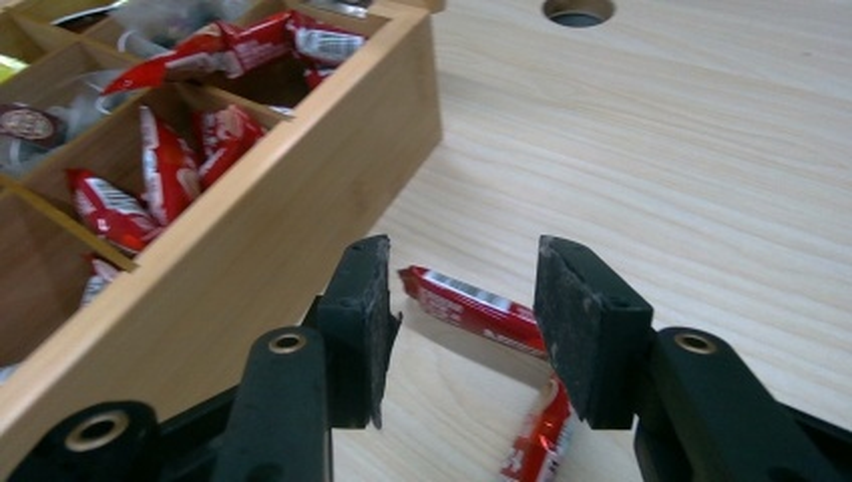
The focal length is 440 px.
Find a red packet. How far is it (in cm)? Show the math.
Pixel: (537, 454)
Edges: (525, 426), (566, 446)
Apparent size = √((566 - 525)² + (446 - 426)²) = 46 px
Physical size ≈ 1.4 cm
Distance from the camera = focal length × physical size / apparent size = 440 × 1.4 / 46 = 13.4 cm
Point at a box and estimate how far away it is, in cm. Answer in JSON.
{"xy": [230, 276], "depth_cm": 14.6}
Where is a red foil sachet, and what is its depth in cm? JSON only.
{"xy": [463, 306], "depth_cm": 16.6}
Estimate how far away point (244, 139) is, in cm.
15.7
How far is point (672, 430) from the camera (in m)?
0.064
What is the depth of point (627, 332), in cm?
6.9
